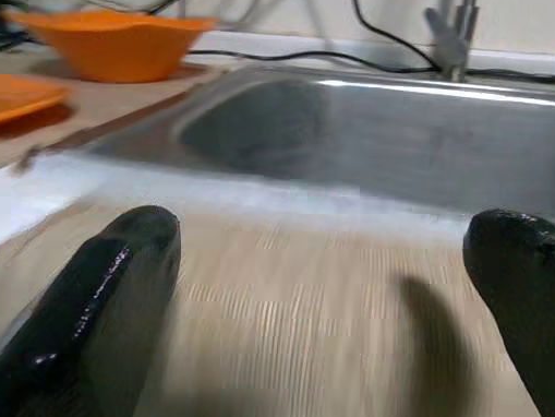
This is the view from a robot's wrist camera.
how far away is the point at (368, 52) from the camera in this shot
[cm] 61.3 cm.
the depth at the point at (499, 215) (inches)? 3.6 in.
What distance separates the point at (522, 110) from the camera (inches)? 20.0 in.
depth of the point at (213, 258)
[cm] 13.3 cm.
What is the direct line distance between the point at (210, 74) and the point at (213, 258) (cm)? 41.7 cm.
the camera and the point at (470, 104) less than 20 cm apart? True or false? False.
